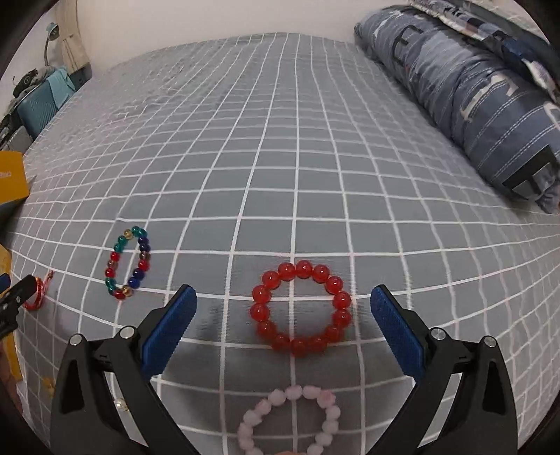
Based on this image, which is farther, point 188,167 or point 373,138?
point 373,138

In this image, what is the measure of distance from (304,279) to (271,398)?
0.307 feet

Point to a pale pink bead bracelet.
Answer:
(290, 419)

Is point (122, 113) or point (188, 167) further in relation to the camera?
point (122, 113)

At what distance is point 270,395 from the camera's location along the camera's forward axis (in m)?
0.113

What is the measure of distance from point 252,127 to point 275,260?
0.224m

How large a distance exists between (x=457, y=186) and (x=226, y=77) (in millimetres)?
573

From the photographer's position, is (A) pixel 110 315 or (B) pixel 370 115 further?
(B) pixel 370 115

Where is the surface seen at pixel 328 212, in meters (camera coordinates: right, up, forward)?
(0.041, 0.015, 0.202)

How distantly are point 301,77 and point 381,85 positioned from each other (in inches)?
9.44

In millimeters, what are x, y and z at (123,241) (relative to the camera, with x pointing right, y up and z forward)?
(-161, -13, 169)

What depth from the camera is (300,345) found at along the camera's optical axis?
0.133 meters

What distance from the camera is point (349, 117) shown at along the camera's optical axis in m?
0.339

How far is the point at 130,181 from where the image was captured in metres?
0.222

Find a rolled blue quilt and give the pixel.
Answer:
(473, 95)

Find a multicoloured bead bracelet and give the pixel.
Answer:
(128, 263)

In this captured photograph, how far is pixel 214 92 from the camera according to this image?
39.6 centimetres

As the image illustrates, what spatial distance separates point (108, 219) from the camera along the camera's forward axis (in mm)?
185

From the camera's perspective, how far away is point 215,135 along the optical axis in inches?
11.15

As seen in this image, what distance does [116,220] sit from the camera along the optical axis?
0.607 ft

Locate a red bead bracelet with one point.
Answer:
(300, 307)
